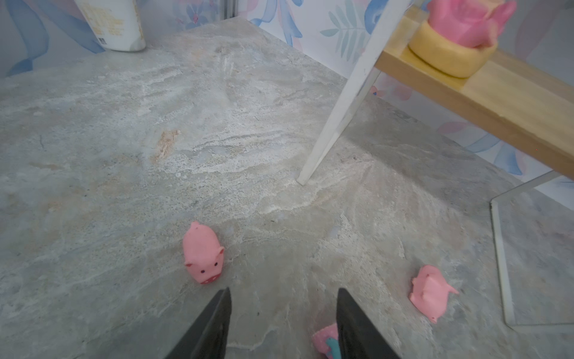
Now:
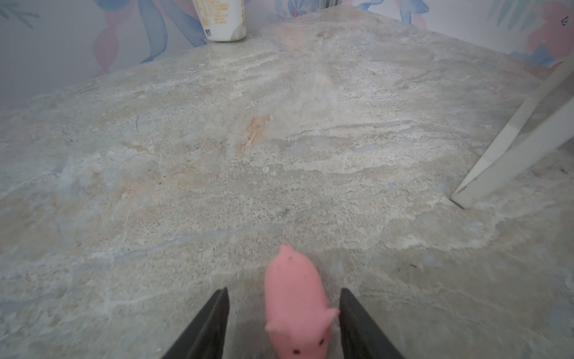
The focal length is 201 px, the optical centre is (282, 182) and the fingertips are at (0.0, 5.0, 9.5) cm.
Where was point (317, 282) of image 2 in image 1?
[213, 237]
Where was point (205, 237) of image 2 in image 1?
[136, 229]
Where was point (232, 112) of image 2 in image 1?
[143, 127]
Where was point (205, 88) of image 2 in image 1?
[111, 104]
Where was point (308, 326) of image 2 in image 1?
[207, 257]
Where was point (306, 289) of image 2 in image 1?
[206, 241]
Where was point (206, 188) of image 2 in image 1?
[130, 194]
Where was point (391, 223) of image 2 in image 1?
[262, 200]
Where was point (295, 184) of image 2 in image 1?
[201, 183]
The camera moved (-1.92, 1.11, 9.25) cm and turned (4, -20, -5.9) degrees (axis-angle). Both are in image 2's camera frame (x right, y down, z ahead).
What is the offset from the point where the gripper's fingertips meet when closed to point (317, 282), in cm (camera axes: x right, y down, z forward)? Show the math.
Same point in image 1: (213, 237)
Lens distortion: small
Without the rotation = (213, 237) rotated by (-4, 20, 5.9) degrees = (279, 245)
Parallax in x = 279 - 317 = -38 px
Pixels from centre = 279 - 282 = -3 px
Depth = (focal length × move right - pixels from centre × move ahead) / parallax = (201 × (-1.92) - (-3) × 9.25) / (-38) = (-385.92 - (-27.75)) / (-38) = -358.17 / (-38) = 9.4 cm
Right of the camera ≈ 1.6 cm
Down from the camera ≈ 4.4 cm
From the fingertips = (right, down, depth) - fingertips = (1.6, 4.4, 9.4) - (0.0, 5.0, 9.5) = (1.6, -0.6, -0.1) cm
Between the fingers? yes
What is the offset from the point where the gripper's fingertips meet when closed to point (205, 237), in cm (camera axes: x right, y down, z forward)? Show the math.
Same point in image 1: (136, 229)
Lens distortion: small
Without the rotation = (136, 229) rotated by (-4, 20, 5.9) degrees = (219, 225)
Parallax in x = 219 - 205 = 14 px
Pixels from centre = 219 - 282 = -63 px
Depth = (focal length × move right - pixels from centre × move ahead) / parallax = (201 × (-1.92) - (-63) × 9.25) / 14 = (-385.92 - (-582.75)) / 14 = 196.83 / 14 = 14.1 cm
Right of the camera ≈ -5.4 cm
Down from the camera ≈ 3.6 cm
From the fingertips = (right, down, depth) - fingertips = (-5.4, 3.6, 14.1) - (0.0, 5.0, 9.5) = (-5.4, -1.4, 4.6) cm
Between the fingers? no
